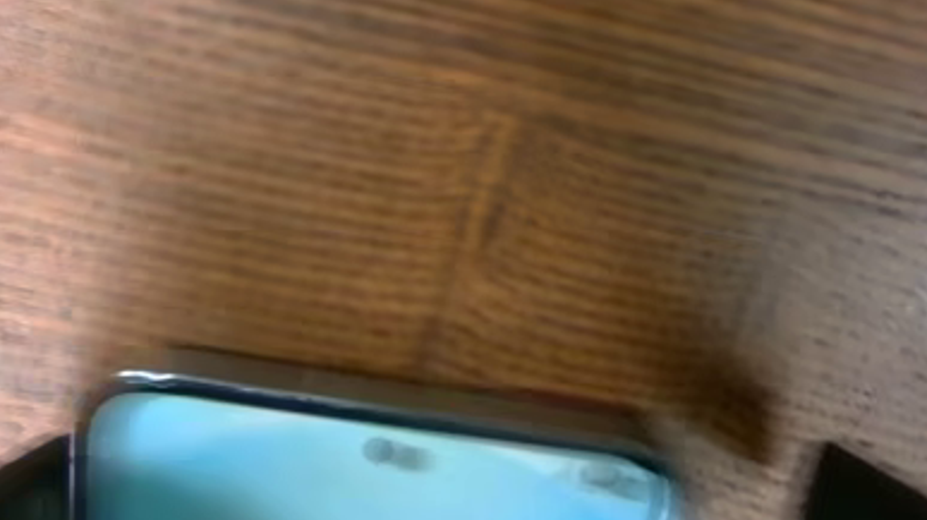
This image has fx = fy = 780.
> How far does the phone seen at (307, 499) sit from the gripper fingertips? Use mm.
17 millimetres.
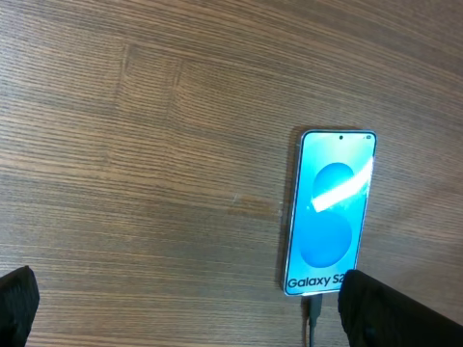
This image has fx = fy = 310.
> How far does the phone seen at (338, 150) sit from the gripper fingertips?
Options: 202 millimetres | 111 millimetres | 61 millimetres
202 millimetres
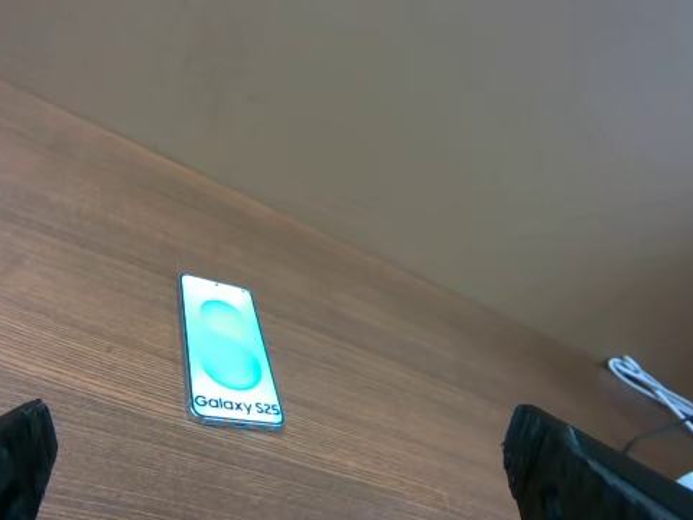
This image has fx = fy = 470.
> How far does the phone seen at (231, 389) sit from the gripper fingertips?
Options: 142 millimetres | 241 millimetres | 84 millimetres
241 millimetres
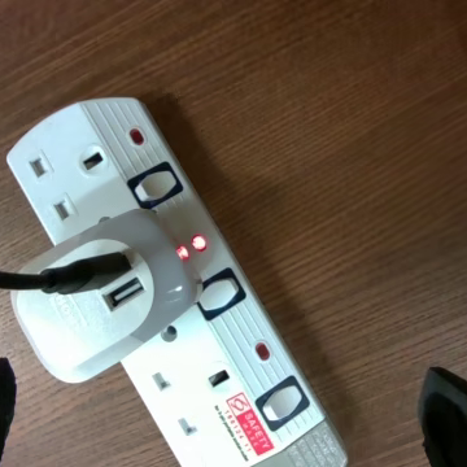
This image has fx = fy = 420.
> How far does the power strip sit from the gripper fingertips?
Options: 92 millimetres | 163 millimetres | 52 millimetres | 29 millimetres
92 millimetres
